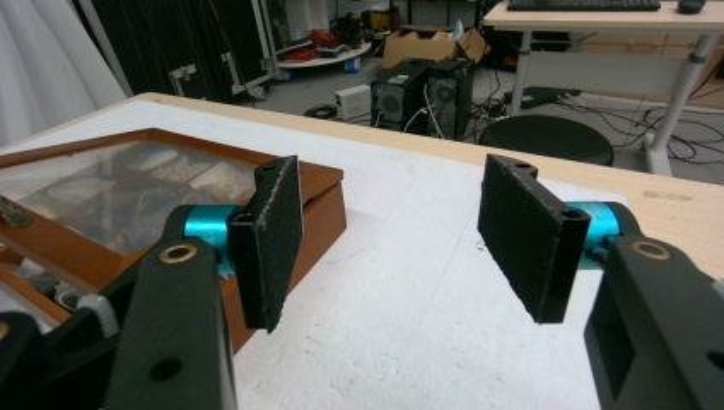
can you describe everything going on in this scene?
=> a black two-jaw gripper with shiny blue parts is held open over a table with a white covering. on the left sits a brown wooden case with a clear lid and various items inside. behind the table is a cluttered room with a cardboard box, black computer-like units, a round dark stool, loose cables and another desk.
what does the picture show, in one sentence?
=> an open robot gripper over a white-covered table beside a wooden case with a see-through lid, with a messy workspace in the background.
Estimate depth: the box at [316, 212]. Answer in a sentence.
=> Along the camera's viewing axis, the box at [316, 212] is 0.295 m out.
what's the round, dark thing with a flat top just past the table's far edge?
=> a stool
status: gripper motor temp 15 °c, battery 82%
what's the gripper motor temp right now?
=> 15 °c
